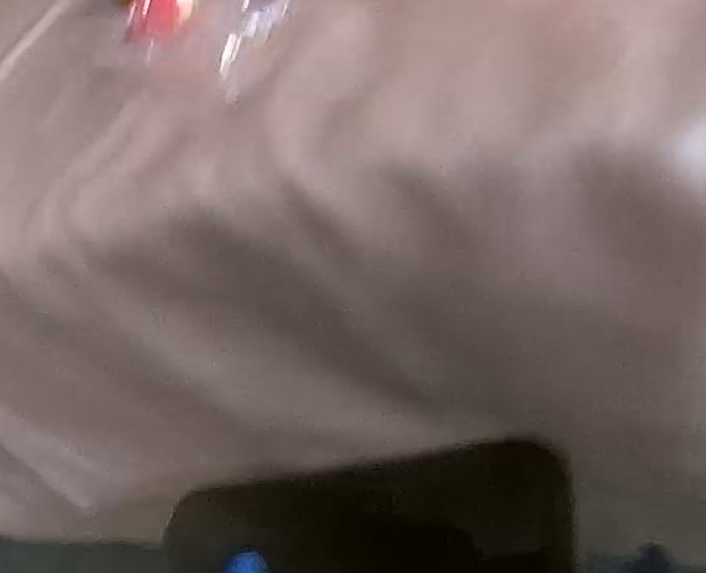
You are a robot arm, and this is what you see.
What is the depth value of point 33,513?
423 mm.
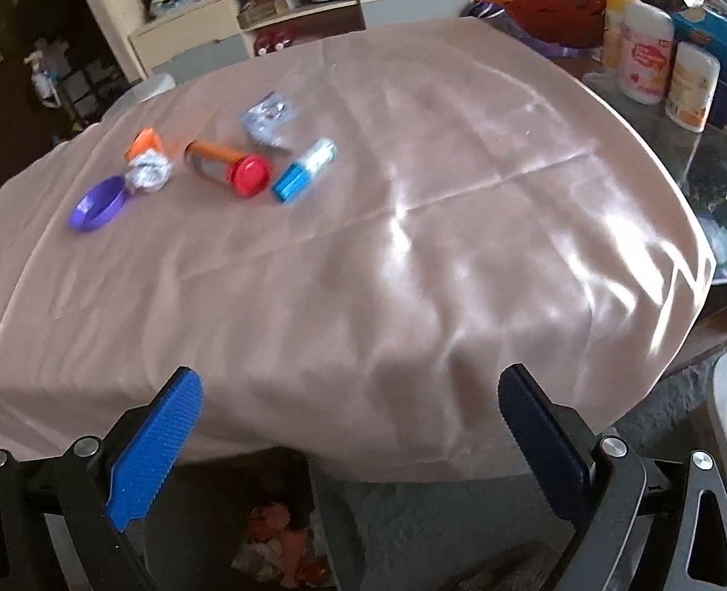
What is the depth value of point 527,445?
89 mm.
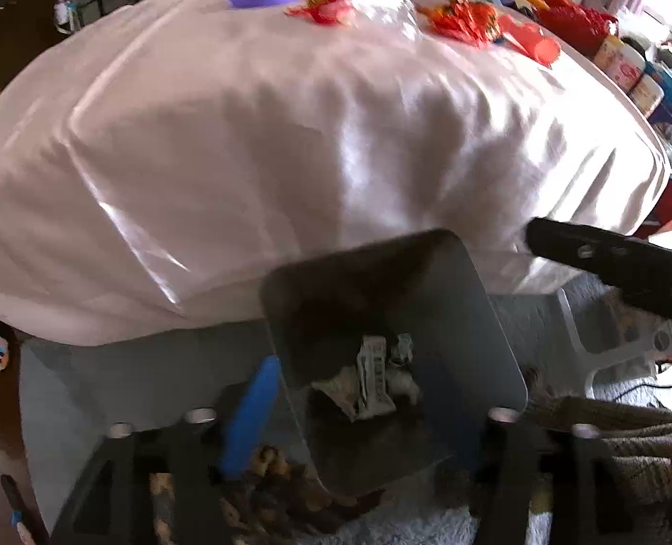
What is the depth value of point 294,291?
238 mm.
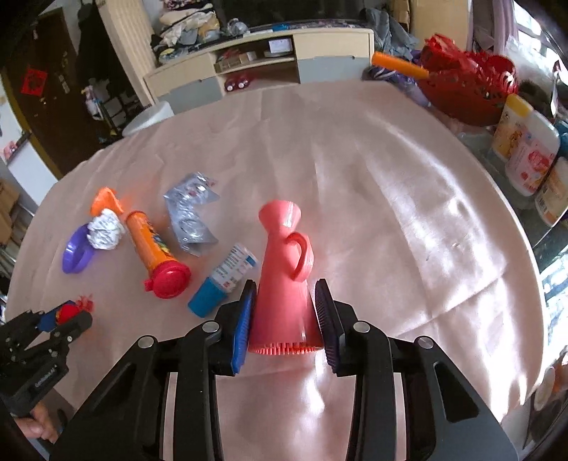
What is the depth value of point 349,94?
290 mm.
